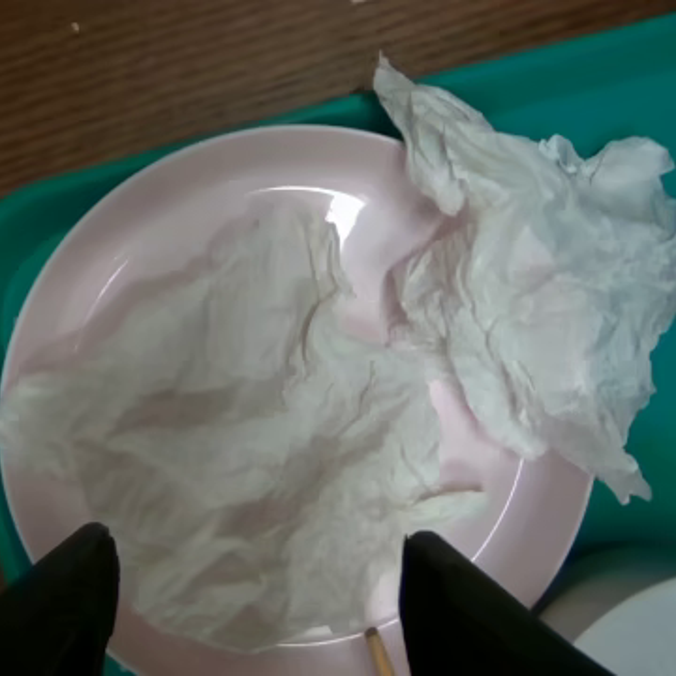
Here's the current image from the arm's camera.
<question>How far should the end effector advance along its axis to be level with the round plate at 130,246? (in cm) Format: JSON</question>
<answer>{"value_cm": 11.0}</answer>
<question>How far should the end effector advance along its axis to be level with the crumpled white napkin at 278,442? (in cm) Format: JSON</question>
<answer>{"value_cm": 9.9}</answer>
<question>Please give the horizontal and the vertical move that line up the jaws with the round plate at 130,246. (in cm) Format: JSON Use signs: + is right and up.</question>
<answer>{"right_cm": -3.9, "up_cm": 1.5}</answer>
<question>How far sideways must you move the gripper to be aligned with the crumpled white napkin at 278,442? (in cm) Format: JSON Count right as positive.</question>
<answer>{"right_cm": 0.7}</answer>
